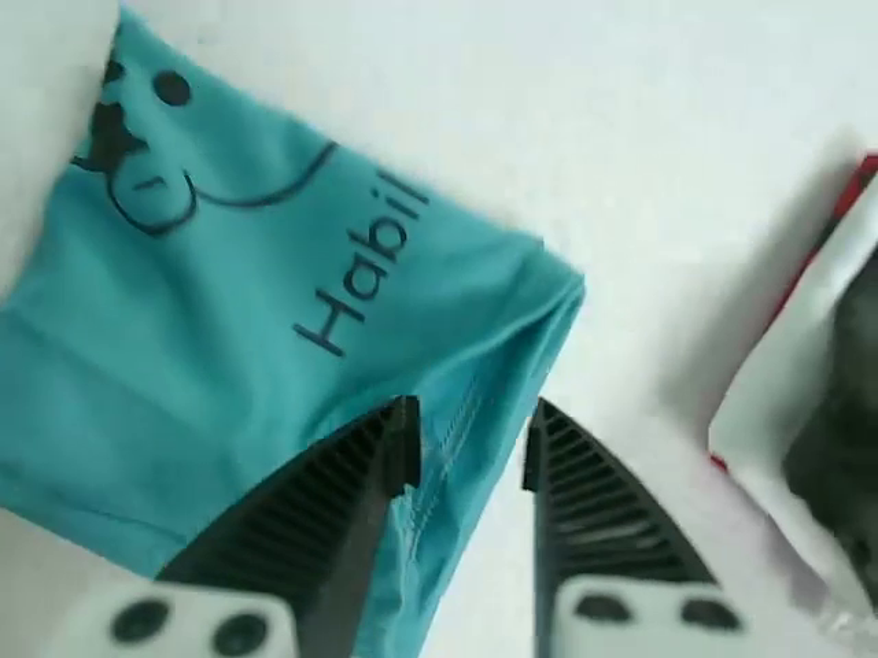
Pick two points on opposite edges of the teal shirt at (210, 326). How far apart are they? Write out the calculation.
Actual span ≈ 17.5 cm
Endpoints: (37, 244), (503, 464)
Span in the image = √((503 - 37)² + (464 - 244)²) = 515 px
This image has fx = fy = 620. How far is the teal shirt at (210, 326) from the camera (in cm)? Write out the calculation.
Distance = focal length · actual span / span in the image = 620 · 17.5 / 515 = 21.1 cm
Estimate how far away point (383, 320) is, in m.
0.220
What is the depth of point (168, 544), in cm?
20.5
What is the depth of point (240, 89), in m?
0.221
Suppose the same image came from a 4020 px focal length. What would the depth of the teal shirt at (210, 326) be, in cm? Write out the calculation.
Distance = focal length · actual span / span in the image = 4020 · 17.5 / 515 = 136.6 cm
